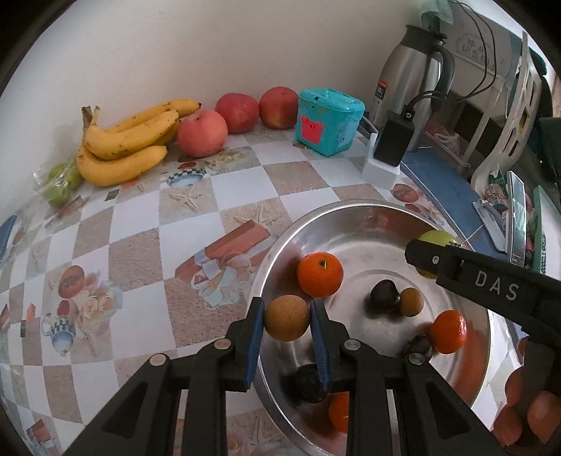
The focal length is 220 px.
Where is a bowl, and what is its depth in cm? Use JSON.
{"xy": [369, 235], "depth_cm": 20.6}
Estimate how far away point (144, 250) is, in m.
0.182
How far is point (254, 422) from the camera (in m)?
0.115
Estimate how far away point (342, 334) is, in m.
0.087
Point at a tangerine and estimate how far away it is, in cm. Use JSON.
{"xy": [339, 402], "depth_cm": 10.9}
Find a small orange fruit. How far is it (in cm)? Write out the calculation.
Pixel: (320, 269)
Opposite edges: (297, 274), (343, 274)
Apparent size = 343 − 297 = 46 px
Physical size ≈ 3.5 cm
Depth = focal length × physical size ÷ apparent size = 220 × 3.5 ÷ 46 = 16.7 cm
